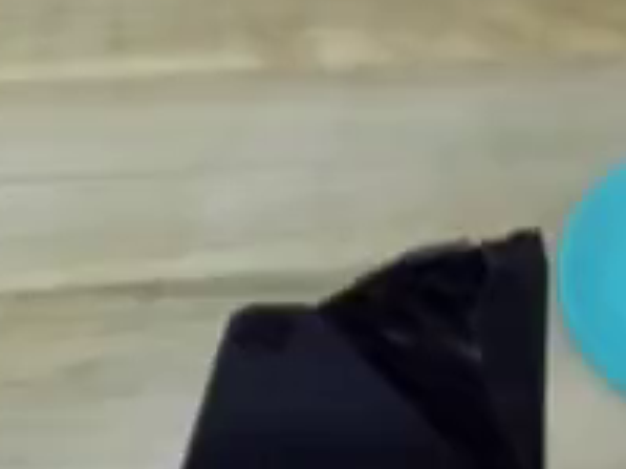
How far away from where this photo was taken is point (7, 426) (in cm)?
47.5

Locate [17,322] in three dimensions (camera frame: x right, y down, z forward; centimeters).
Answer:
(-11.3, 3.4, 48.8)

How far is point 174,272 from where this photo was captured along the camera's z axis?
1.597 ft

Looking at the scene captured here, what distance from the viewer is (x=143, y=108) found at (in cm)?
51.2

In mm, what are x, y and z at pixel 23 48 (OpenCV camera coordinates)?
(-121, -81, 527)

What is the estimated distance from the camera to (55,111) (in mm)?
516

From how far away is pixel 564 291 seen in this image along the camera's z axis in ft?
1.499

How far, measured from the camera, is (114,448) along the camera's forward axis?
0.467 m

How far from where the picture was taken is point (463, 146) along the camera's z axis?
489 mm

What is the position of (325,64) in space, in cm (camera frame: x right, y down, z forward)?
(0.6, -7.5, 50.9)

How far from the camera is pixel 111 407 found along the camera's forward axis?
472mm

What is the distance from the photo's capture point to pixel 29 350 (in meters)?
0.484

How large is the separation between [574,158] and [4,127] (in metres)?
0.240
